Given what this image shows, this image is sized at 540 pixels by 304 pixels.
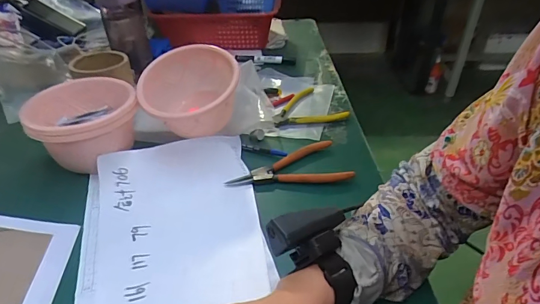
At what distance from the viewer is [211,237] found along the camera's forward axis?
460 mm

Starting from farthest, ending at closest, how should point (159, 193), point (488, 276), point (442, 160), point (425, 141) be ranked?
point (425, 141)
point (159, 193)
point (442, 160)
point (488, 276)

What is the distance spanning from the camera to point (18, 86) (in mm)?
781

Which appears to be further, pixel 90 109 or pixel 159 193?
pixel 90 109

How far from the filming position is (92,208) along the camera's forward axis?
507mm

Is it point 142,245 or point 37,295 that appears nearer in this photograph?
point 37,295

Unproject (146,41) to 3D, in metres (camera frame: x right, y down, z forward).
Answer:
(-0.260, -0.233, 0.796)

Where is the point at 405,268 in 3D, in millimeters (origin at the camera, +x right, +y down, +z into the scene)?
(130, 112, 363)

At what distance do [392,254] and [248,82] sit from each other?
46.7cm

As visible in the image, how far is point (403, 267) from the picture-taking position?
0.36m

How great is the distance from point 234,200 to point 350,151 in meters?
0.20

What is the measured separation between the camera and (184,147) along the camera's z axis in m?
0.57

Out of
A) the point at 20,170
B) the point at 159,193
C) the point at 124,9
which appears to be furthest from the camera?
the point at 124,9

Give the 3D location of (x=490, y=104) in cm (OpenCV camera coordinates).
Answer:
(16.7, -3.6, 28.7)

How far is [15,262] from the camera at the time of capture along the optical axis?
41.2 cm

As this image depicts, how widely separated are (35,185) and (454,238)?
0.57 metres

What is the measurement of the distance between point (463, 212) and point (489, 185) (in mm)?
61

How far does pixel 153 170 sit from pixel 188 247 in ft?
0.50

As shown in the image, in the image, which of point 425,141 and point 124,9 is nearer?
point 124,9

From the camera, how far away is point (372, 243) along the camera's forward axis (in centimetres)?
35.5

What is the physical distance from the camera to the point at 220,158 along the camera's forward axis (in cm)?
57.0

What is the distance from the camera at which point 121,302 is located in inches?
15.19

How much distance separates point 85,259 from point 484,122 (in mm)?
430
